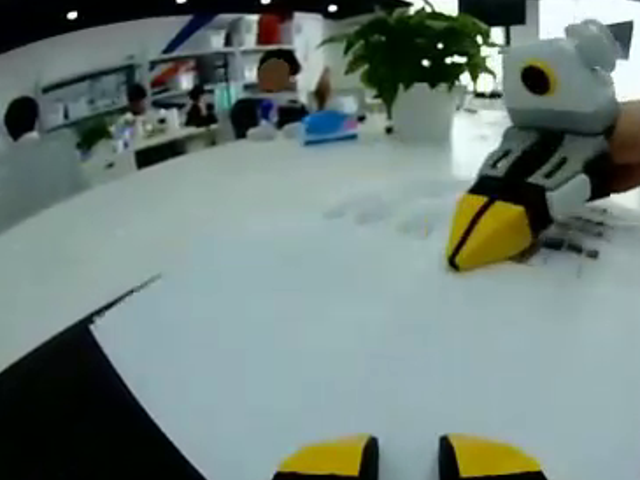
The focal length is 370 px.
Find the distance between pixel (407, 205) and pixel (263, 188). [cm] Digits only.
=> 23.1
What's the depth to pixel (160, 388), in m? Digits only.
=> 0.156
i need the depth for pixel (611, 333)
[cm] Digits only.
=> 13.3
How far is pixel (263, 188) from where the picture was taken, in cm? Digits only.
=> 48.4
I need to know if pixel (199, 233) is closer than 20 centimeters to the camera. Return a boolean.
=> False
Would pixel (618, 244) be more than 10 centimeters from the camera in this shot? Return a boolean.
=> True
